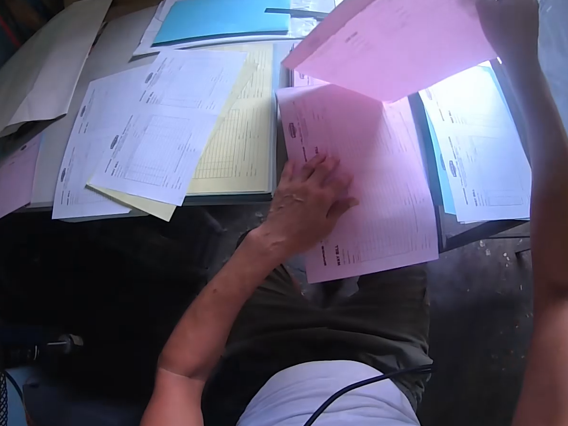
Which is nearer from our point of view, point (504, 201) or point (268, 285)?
point (504, 201)

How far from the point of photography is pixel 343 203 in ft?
1.296

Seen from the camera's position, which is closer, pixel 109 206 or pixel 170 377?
pixel 170 377

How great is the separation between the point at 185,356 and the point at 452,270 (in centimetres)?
114.8

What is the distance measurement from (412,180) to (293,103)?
0.244 metres

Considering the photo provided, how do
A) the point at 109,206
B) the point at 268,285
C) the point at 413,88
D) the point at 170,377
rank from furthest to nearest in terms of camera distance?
the point at 268,285 → the point at 109,206 → the point at 413,88 → the point at 170,377

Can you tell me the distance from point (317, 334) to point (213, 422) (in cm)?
26.0

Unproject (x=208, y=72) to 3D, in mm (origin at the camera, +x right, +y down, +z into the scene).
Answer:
(-153, -289, 532)

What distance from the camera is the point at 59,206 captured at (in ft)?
1.506

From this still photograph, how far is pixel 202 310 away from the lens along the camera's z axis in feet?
1.110

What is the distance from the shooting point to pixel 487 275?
1058 millimetres

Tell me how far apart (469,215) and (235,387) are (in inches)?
20.01

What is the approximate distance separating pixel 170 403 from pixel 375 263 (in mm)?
337

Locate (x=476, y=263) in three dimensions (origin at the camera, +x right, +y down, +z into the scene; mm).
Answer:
(858, 212, 1080)

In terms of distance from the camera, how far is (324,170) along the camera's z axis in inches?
15.98

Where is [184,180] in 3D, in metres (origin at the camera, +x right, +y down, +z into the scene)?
(-0.163, -0.055, 0.454)

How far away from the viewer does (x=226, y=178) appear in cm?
45.4

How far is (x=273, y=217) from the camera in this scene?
1.260ft

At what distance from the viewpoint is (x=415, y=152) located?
451mm

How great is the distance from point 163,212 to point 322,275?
10.54 inches

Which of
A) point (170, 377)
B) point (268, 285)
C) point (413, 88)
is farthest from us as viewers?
point (268, 285)

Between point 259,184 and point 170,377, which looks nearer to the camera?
point 170,377

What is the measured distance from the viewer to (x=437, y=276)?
1.088m
